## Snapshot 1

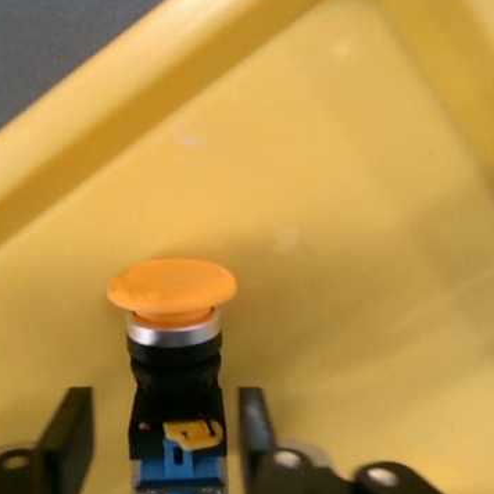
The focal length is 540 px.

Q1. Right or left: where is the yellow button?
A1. left

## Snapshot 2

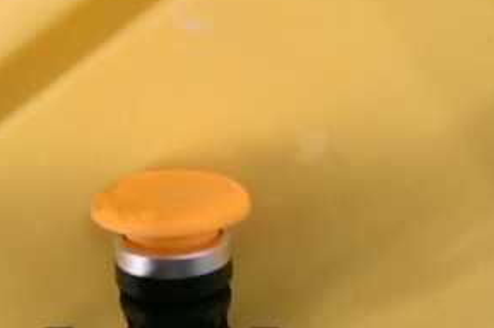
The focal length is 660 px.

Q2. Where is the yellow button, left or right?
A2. left

